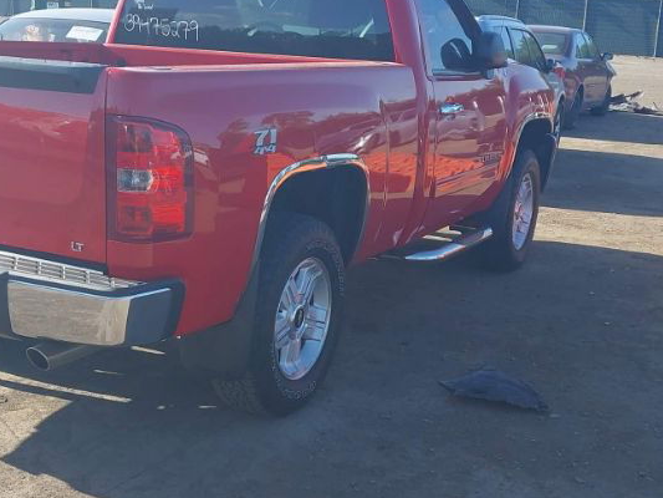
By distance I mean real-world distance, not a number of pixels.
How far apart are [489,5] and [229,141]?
1597 inches

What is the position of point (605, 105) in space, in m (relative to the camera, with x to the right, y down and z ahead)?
(4.77, -2.51, 18.99)

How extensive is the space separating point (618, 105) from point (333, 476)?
1775 cm

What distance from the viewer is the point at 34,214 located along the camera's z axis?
3.88 m

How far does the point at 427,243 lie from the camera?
7024 mm

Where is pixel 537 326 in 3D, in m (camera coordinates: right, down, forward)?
(1.28, 0.49, 6.68)

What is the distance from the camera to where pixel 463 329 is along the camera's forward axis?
6562 mm

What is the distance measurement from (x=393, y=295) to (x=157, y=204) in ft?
12.0

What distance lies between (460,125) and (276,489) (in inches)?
114

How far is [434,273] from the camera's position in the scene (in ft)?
26.1

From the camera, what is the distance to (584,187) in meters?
12.2

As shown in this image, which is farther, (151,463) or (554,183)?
(554,183)

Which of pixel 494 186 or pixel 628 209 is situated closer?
pixel 494 186

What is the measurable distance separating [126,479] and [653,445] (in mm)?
2419

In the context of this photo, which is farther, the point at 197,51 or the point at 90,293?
the point at 197,51

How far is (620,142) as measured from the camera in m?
16.0

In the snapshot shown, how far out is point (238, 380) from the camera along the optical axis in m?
4.66

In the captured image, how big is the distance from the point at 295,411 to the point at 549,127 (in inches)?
171

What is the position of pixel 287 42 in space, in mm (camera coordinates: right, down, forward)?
(-249, -1163, 5990)

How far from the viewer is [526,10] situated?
42.5m

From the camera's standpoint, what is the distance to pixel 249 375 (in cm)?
461

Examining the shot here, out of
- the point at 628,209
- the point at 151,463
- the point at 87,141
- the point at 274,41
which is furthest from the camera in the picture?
the point at 628,209

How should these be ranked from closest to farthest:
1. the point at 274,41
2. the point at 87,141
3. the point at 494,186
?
the point at 87,141
the point at 274,41
the point at 494,186
